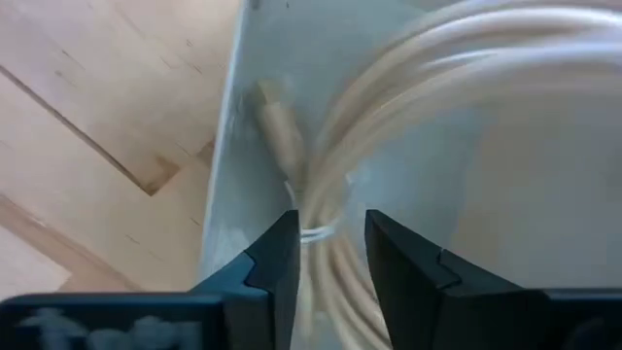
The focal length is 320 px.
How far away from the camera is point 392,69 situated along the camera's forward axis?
0.135 meters

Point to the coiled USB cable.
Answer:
[390, 115]

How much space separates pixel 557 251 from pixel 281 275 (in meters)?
0.161

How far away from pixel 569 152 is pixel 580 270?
60 millimetres

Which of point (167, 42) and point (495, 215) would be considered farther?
point (495, 215)

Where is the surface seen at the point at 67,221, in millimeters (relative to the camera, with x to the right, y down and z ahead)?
(-97, 19, 126)

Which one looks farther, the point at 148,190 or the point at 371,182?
the point at 371,182

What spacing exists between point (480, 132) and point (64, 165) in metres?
0.183

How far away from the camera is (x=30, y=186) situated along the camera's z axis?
12.1 cm

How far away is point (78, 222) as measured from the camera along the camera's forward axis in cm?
12.7

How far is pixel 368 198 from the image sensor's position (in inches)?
6.08

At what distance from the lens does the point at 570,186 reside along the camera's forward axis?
15.2 cm

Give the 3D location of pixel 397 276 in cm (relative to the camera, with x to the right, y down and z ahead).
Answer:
(2.3, 2.7, 8.4)

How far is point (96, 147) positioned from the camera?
12.5 centimetres

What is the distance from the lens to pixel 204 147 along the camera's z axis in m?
0.135

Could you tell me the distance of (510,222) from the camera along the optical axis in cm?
16.0

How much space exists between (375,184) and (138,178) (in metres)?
0.105

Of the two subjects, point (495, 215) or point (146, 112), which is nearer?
point (146, 112)
